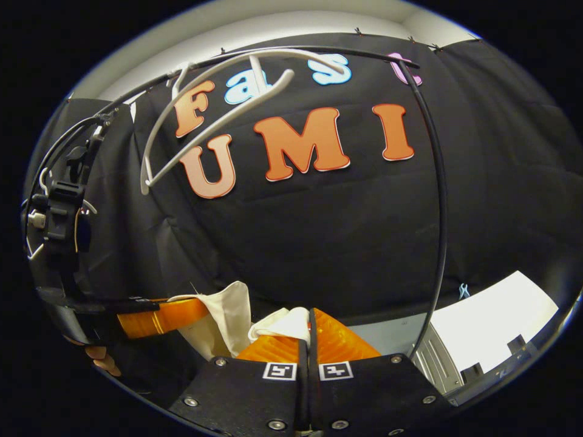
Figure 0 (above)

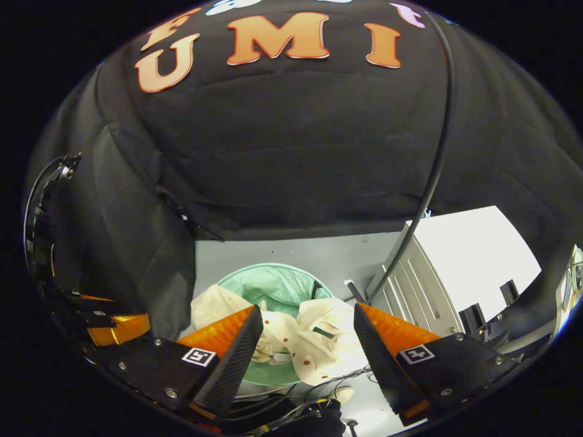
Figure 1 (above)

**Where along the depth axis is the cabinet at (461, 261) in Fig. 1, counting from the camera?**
387mm

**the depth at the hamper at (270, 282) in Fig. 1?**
628mm

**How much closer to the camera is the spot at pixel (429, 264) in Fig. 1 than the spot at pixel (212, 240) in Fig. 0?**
527mm

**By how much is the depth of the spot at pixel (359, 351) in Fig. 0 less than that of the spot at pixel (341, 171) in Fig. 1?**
775mm

